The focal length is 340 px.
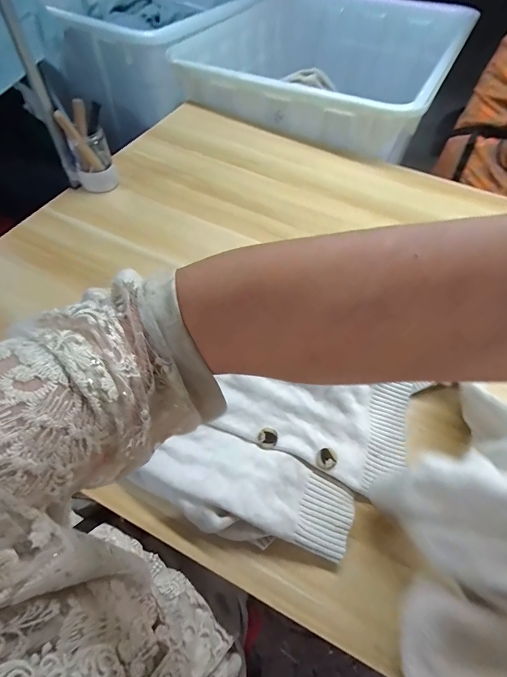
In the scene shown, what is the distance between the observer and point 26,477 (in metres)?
0.14

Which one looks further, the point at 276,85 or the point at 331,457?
the point at 276,85

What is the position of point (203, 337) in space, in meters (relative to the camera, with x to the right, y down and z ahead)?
(-0.025, 0.000, 0.168)

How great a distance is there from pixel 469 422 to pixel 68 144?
89.7 centimetres

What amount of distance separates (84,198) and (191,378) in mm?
782

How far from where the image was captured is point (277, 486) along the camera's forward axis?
1.390 feet

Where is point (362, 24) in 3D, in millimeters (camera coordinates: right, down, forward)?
(456, -1307, 1438)

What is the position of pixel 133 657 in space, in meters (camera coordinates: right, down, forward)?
(-0.075, 0.199, 0.205)

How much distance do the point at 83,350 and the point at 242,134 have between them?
3.329ft

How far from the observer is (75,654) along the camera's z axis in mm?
185

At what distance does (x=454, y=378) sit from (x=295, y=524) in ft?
1.09

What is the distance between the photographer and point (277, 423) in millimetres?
464

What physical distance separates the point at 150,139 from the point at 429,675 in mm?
1132

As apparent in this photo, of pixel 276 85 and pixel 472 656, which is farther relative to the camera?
pixel 276 85

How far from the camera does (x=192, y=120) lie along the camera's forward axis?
973 mm

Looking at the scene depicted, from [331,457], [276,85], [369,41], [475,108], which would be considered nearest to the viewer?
[331,457]

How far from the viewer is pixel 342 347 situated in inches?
5.58

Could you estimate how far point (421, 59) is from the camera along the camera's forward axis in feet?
4.49

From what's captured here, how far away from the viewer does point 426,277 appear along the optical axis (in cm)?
11.9

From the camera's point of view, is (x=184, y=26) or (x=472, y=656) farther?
(x=184, y=26)

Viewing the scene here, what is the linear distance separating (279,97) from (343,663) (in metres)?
1.52

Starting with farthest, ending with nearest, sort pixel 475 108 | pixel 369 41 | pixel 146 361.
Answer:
pixel 369 41
pixel 475 108
pixel 146 361

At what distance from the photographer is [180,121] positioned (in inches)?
38.17
